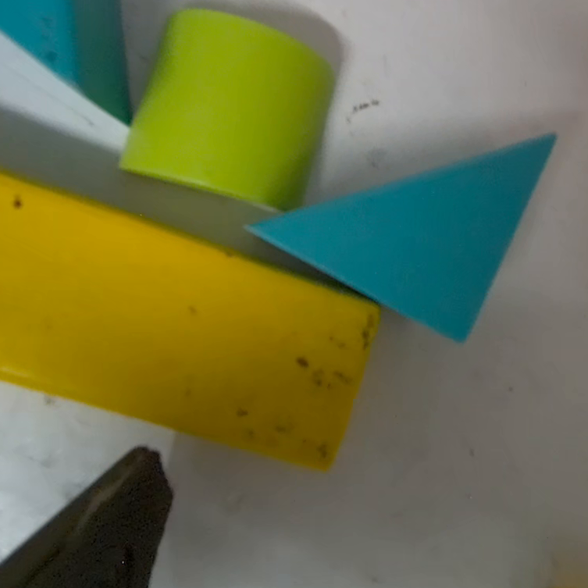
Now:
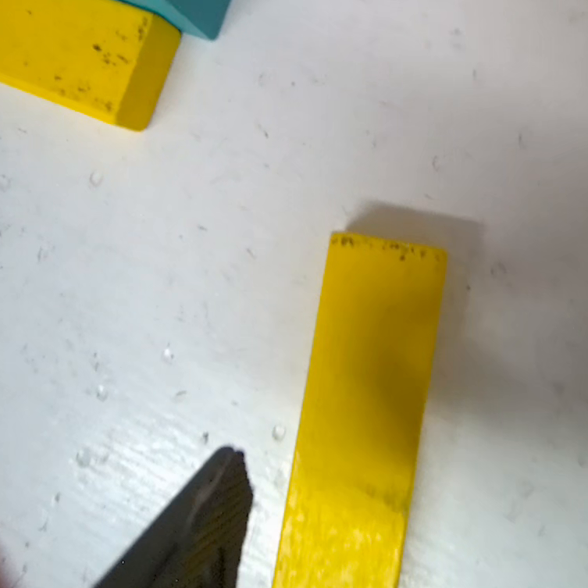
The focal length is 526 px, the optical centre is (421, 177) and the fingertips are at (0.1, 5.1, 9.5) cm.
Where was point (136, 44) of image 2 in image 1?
[359, 353]
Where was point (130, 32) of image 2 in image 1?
[350, 337]
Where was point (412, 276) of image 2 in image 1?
out of view
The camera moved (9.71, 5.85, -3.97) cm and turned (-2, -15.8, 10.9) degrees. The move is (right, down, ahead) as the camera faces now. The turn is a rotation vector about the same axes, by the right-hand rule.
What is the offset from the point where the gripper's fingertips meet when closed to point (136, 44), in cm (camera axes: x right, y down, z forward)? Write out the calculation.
Same point in image 1: (359, 353)
Lens distortion: small
Without the rotation = (359, 353) rotated by (2, 15.8, -10.9) degrees = (537, 330)
Disparity in x = 537 - 136 = 401 px
Pixels from centre = 537 - 421 = 116 px
Depth = (focal length * move right - pixels from centre * move ahead) / disparity = (526 * 9.71 - 116 * (-3.97)) / 401 = (5107.46 - (-460.52)) / 401 = 5567.98 / 401 = 13.9 cm
Right of the camera ≈ -7.6 cm
Down from the camera ≈ -3.3 cm
Offset = (right, down, depth) - fingertips = (-7.6, -3.3, 13.9) - (0.1, 5.1, 9.5) = (-7.7, -8.4, 4.4) cm
Between the fingers? no
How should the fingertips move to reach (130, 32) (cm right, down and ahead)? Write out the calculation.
Same point in image 1: (350, 337)
Lens distortion: small
Without the rotation = (350, 337) rotated by (2, 15.8, -10.9) degrees = (525, 315)
Disparity in x = 525 - 130 = 395 px
Pixels from centre = 525 - 421 = 104 px
Depth = (focal length * move right - pixels from centre * move ahead) / disparity = (526 * 9.71 - 104 * (-3.97)) / 395 = (5107.46 - (-412.88)) / 395 = 5520.34 / 395 = 14.0 cm
Right of the camera ≈ -7.8 cm
Down from the camera ≈ -3.6 cm
Offset = (right, down, depth) - fingertips = (-7.8, -3.6, 14.0) - (0.1, 5.1, 9.5) = (-7.9, -8.7, 4.5) cm
Between the fingers? no
